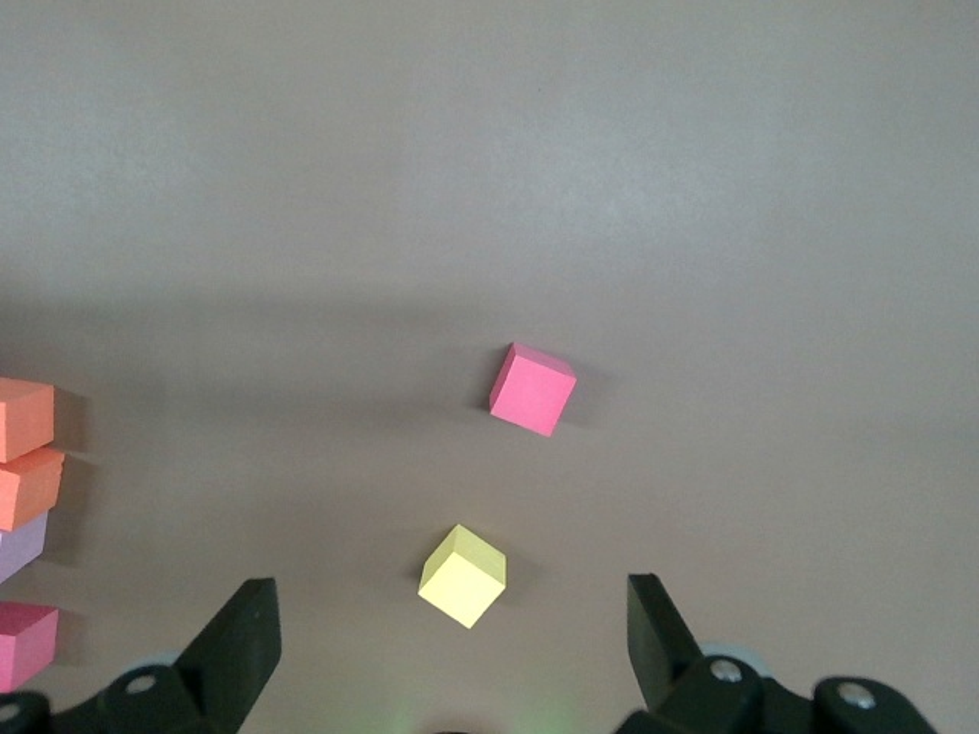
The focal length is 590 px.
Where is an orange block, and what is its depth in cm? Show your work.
Location: (32, 477)
Edge pixels: (32, 453), (32, 519)
Apparent span = 519 − 453 = 66 px
True span ≈ 6.6 cm
Depth = focal length × true span ÷ apparent span = 590 × 6.6 ÷ 66 = 59.0 cm
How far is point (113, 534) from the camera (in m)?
0.626
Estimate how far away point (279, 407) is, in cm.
59.3
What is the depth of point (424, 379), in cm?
58.5
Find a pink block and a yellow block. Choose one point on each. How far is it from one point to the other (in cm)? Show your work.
Pink block: at (536, 383), depth ≈ 52.5 cm
Yellow block: at (464, 577), depth ≈ 56.9 cm
Gap in the image plane ≈ 19.9 cm
Depth gap = 56.9 − 52.5 = 4.4 cm
Distance = √(gap in the image plane² + depth gap²) = √(19.9² + 4.4²) = 20.4 cm
